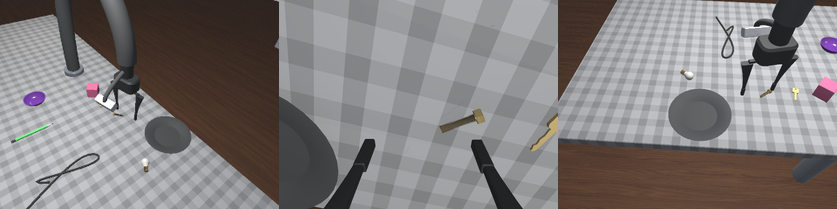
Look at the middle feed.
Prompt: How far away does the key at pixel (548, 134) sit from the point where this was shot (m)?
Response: About 0.164 metres.

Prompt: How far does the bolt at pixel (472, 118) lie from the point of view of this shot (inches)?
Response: I'd say 6.0 inches.

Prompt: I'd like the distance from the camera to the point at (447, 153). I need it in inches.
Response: I'd say 7.1 inches.

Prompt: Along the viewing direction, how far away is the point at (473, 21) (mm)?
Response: Approximately 127 millimetres.

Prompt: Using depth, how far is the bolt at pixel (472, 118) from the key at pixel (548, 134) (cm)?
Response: I'd say 7.9 centimetres.

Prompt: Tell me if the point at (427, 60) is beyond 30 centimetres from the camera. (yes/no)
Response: No.

